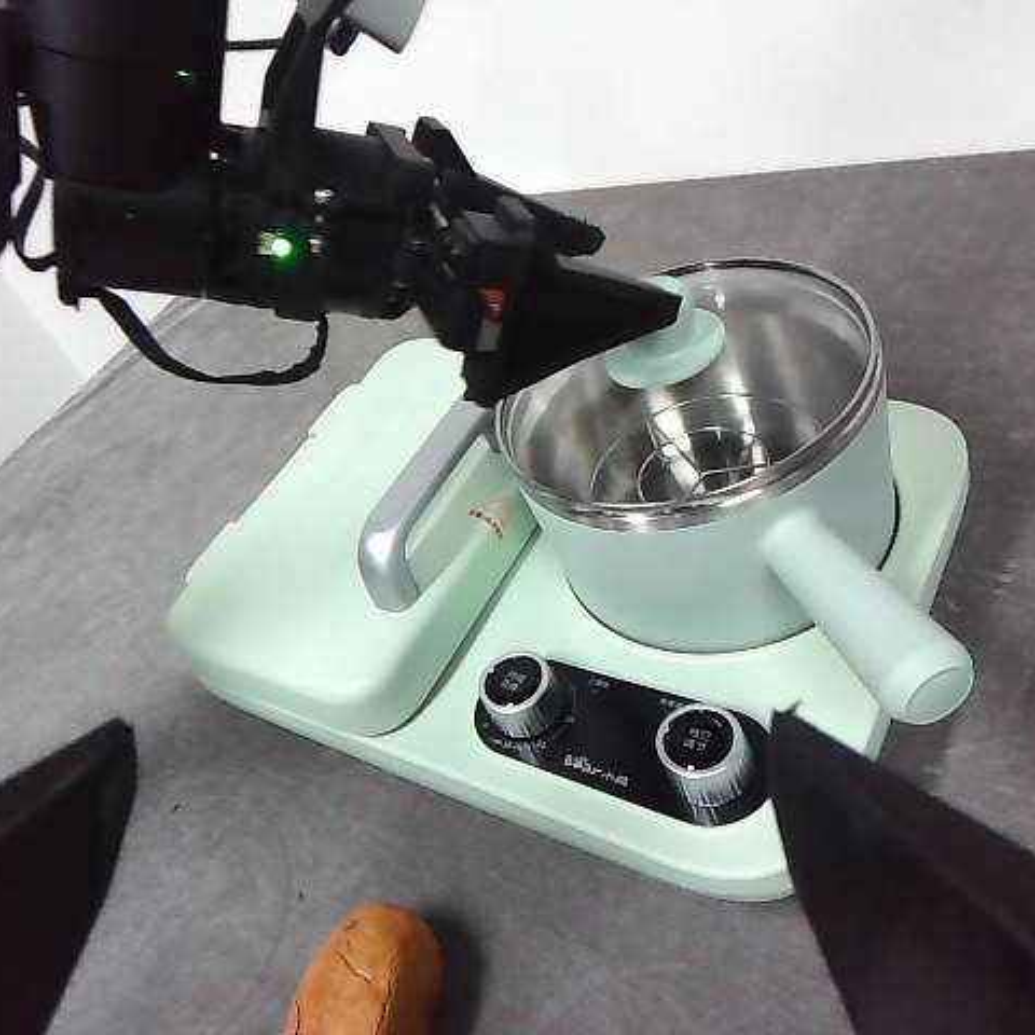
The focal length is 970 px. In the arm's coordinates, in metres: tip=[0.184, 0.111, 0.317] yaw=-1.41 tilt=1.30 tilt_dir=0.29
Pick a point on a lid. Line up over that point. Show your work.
Lid: pixel (613, 453)
Where the gripper would land: below the image
Offset right in the image ≈ 0.005 m
Offset up in the image ≈ 0.275 m
Image right, in the arm's axes = (cos(yaw), sin(yaw)) = (cos(-1.41), sin(-1.41)) = (0.160, -0.987)
Image up, in the arm's axes = (-sin(yaw), cos(yaw)) = (0.987, 0.160)
Move = offset right × image right + offset up × image up = 0.005 × (0.160, -0.987) + 0.275 × (0.987, 0.160) = (0.272, 0.039) m
New position = tip + move = (0.184, 0.111) + (0.272, 0.039) = (0.456, 0.150) m
Distance to move = √(0.272² + 0.039²) = 0.275 m
Already lined up (within 0.02 m)? 0.275 ≥ 0.02, so no
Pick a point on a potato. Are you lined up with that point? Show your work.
Potato: pixel (374, 980)
Where the gripper would land: below the image
Offset right in the image ≈ -0.142 m
Offset up in the image ≈ 0.107 m
Image right, in the arm's axes = (cos(yaw), sin(yaw)) = (cos(-1.41), sin(-1.41)) = (0.160, -0.987)
Image up, in the arm's axes = (-sin(yaw), cos(yaw)) = (0.987, 0.160)
Move = offset right × image right + offset up × image up = -0.142 × (0.160, -0.987) + 0.107 × (0.987, 0.160) = (0.083, 0.157) m
New position = tip + move = (0.184, 0.111) + (0.083, 0.157) = (0.267, 0.268) m
Distance to move = √(0.083² + 0.157²) = 0.178 m
Lined up (within 0.02 m)? 0.178 ≥ 0.02, so no
